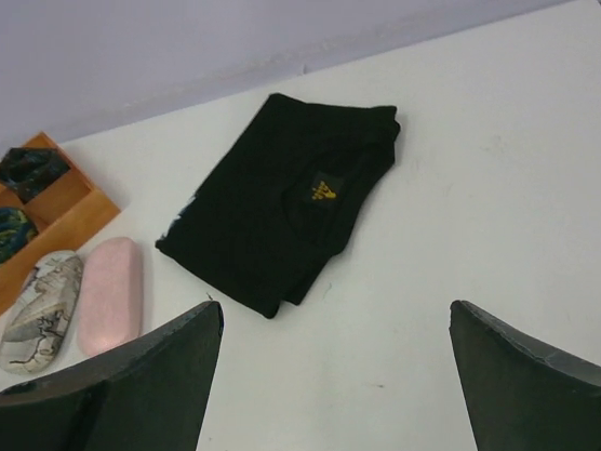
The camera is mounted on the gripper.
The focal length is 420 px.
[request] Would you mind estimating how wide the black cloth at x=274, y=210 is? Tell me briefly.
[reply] I'd estimate 0.276 m.
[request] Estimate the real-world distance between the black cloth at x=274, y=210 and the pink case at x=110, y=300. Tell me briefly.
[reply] I'd say 0.199 m.
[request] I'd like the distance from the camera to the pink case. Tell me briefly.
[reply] Approximately 0.449 m.
